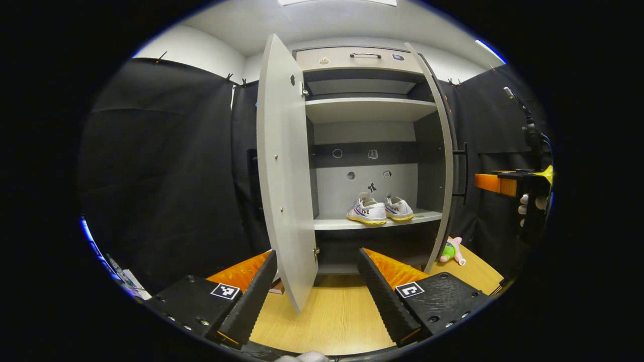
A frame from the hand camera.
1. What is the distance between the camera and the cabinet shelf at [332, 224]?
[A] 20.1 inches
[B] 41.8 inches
[A] 20.1 inches
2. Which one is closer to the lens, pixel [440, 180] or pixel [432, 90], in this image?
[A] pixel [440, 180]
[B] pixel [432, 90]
[B] pixel [432, 90]
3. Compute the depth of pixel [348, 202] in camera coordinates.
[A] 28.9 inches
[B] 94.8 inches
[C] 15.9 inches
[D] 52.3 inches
[A] 28.9 inches
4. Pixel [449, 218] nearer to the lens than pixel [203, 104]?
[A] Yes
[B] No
[A] Yes
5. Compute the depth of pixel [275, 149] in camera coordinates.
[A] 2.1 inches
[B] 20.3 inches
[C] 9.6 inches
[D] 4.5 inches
[C] 9.6 inches
